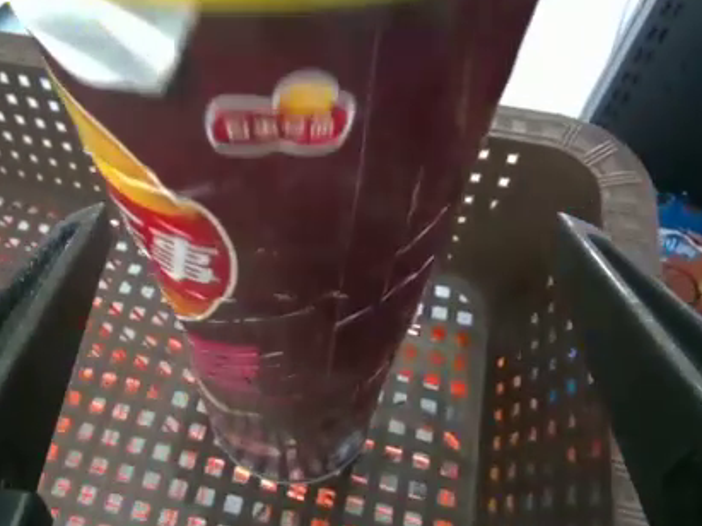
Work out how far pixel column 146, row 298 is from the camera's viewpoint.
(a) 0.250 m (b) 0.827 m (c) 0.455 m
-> (a) 0.250 m
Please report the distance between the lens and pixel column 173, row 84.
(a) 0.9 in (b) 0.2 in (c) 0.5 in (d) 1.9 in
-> (d) 1.9 in
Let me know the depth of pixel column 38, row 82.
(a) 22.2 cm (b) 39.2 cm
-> (a) 22.2 cm
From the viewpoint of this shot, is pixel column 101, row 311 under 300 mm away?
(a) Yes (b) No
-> (a) Yes
